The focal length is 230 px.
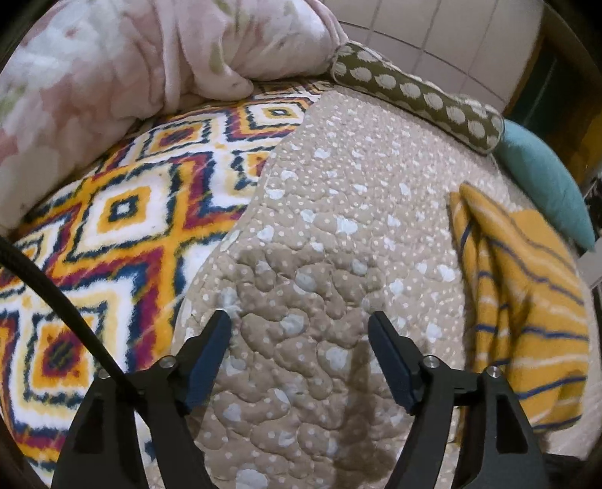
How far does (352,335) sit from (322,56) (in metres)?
0.49

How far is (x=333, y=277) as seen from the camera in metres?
0.14

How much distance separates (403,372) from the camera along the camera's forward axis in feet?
0.23

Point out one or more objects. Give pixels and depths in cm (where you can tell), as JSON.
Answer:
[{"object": "bright diamond-patterned blanket", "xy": [111, 225], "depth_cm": 13.7}, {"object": "beige dotted quilt", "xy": [340, 234], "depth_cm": 16.2}, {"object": "brown dotted bolster", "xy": [416, 93], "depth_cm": 35.4}, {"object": "teal pillow", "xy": [546, 176]}, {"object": "tiled wall", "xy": [435, 32]}, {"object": "pink floral duvet", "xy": [111, 54]}]

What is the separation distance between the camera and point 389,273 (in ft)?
0.50

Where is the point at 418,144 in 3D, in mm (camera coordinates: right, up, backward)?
(183, 158, -310)

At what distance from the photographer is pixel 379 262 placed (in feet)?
0.51

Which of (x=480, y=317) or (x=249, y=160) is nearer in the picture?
(x=480, y=317)

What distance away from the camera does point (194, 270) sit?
0.433 feet

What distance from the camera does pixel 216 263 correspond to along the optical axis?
0.13m

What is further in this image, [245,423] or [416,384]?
[245,423]

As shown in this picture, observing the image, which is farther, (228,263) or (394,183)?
(394,183)

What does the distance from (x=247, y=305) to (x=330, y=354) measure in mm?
52

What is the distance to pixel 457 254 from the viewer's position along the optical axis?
7.16 inches

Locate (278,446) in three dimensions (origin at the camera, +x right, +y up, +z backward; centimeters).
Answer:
(-1.0, -9.4, -7.9)

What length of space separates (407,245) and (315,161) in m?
0.11

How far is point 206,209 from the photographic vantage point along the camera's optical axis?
159 millimetres

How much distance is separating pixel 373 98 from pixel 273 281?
0.46 metres
